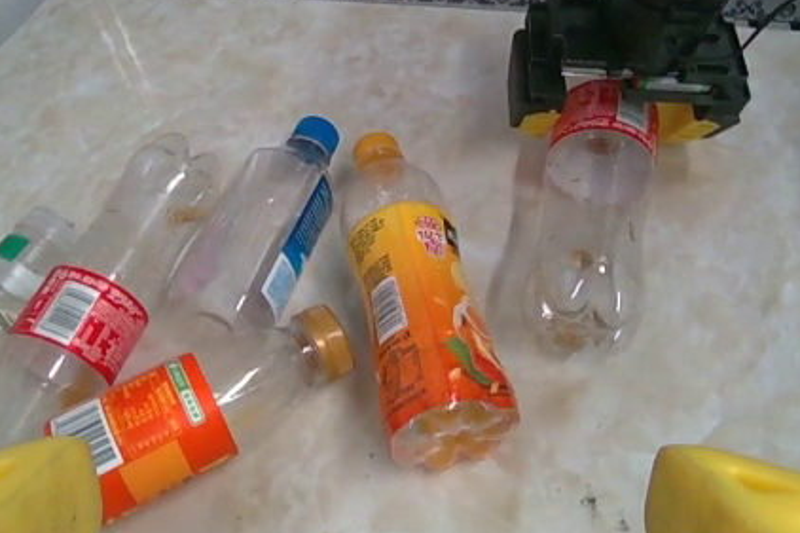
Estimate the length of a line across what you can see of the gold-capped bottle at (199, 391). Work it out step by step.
Actual span ≈ 5.5 cm
Edge pixels: (180, 355), (233, 455)
Span in pixels = √((233 - 180)² + (455 - 355)²) = 113 px
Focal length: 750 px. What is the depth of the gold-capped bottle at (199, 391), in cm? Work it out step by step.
Depth = focal length · actual span / span in pixels = 750 · 5.5 / 113 = 36.5 cm
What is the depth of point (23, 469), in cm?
8.0
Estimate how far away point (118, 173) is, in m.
0.549
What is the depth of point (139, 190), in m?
0.471
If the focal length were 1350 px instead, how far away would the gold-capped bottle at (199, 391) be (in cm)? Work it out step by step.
Depth = focal length · actual span / span in pixels = 1350 · 5.5 / 113 = 65.7 cm
